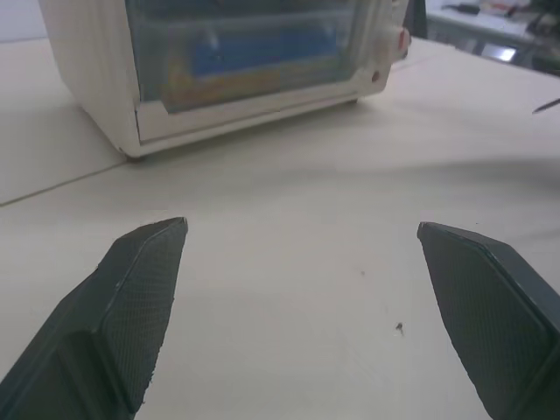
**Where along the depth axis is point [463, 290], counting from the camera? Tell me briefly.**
That's 7.8 cm.

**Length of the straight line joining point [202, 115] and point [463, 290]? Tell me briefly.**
It's about 24.9 cm.

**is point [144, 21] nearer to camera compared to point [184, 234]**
nope

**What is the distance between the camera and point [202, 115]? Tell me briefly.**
That's 28.1 cm.

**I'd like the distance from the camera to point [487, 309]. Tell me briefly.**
I'd estimate 7.0 cm.

